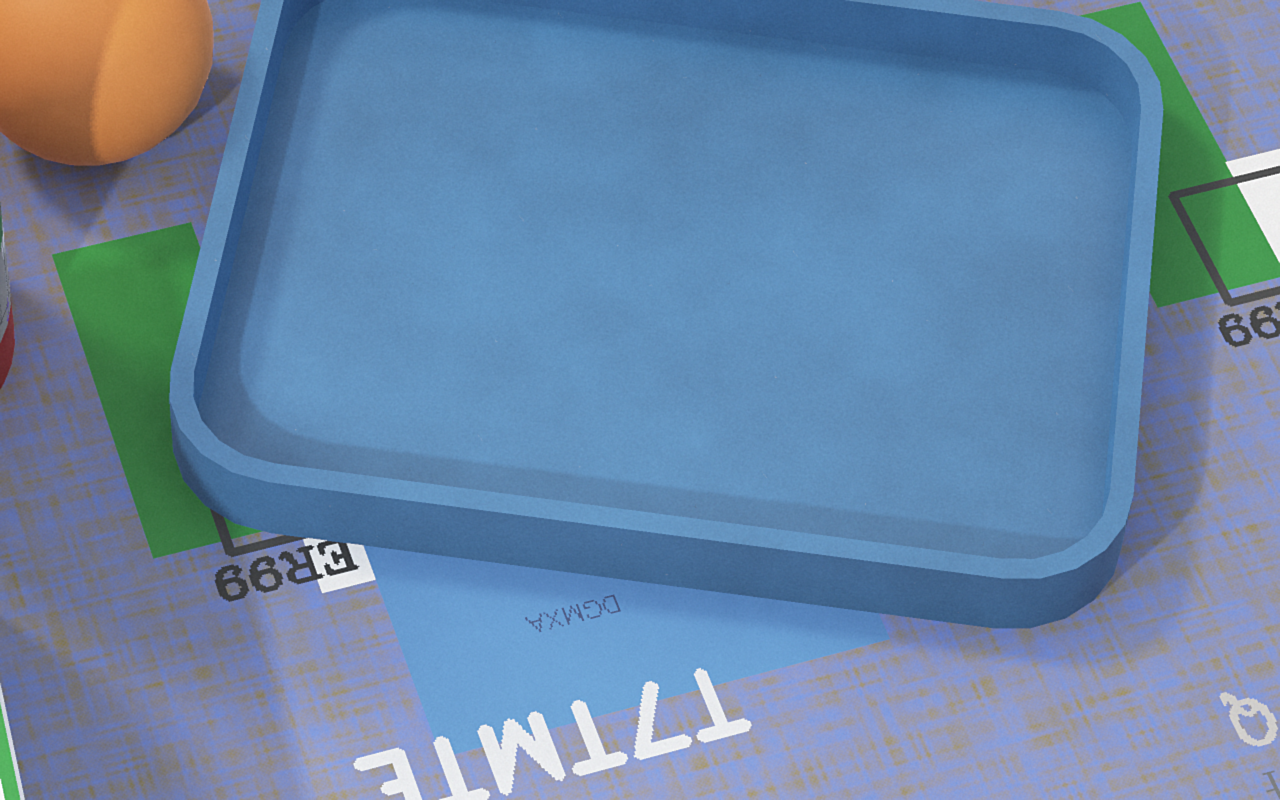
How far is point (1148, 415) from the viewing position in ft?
3.391

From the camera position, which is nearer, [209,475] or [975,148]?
[209,475]

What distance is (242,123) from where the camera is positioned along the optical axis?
1.049 metres

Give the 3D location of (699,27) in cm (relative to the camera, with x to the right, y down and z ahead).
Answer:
(1.5, -9.2, 109.6)

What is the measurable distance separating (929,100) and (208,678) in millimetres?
240

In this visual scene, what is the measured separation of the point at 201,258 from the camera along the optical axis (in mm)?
1024

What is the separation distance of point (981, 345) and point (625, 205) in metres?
0.093

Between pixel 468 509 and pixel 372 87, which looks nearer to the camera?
pixel 468 509

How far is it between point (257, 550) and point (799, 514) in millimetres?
123

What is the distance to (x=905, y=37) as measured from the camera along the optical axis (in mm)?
1089

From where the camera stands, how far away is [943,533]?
3.304ft

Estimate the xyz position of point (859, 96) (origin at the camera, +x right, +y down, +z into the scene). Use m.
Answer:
(0.054, -0.075, 1.085)

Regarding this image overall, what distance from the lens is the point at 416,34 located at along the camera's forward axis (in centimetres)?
109.1

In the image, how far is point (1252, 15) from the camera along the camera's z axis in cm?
111.1

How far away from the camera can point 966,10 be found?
3.547ft

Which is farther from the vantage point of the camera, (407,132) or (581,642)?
(407,132)

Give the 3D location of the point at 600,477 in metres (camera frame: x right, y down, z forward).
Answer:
(-0.009, 0.018, 1.012)

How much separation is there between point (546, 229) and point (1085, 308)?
0.130 m

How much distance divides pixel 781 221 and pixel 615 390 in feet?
0.215

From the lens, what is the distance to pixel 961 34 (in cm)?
108.6

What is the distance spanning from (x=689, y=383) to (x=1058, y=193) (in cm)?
10.8
